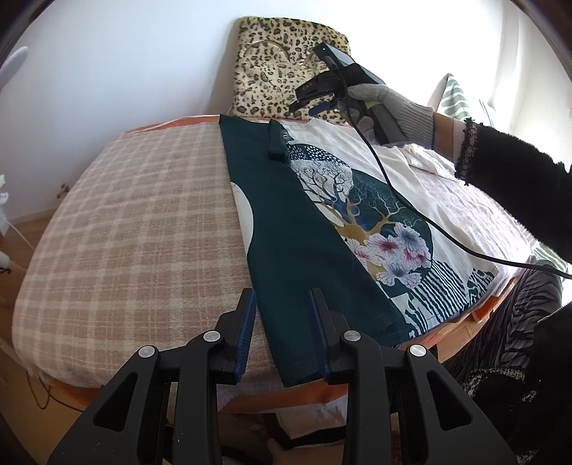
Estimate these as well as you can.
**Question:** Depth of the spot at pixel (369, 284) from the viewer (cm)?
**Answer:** The camera is 19.8 cm from the spot at pixel (369, 284).

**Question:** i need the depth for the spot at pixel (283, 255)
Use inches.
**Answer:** Approximately 8.5 in.

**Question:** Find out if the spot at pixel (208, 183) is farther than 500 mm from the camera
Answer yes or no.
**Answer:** No

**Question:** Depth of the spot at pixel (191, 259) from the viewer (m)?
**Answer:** Around 0.207 m.

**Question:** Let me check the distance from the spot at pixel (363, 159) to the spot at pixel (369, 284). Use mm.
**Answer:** Around 322 mm, point to point.

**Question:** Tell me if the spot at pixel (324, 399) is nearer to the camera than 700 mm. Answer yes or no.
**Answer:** Yes

